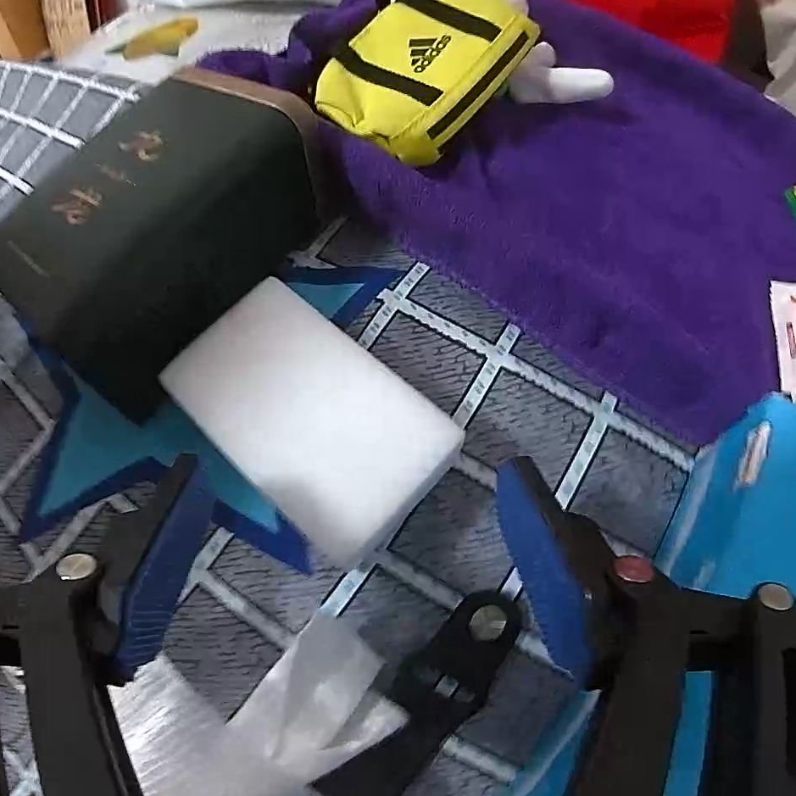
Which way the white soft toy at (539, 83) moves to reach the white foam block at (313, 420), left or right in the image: left.
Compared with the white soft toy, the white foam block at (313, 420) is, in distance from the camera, closer.
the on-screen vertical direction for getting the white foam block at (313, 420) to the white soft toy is up
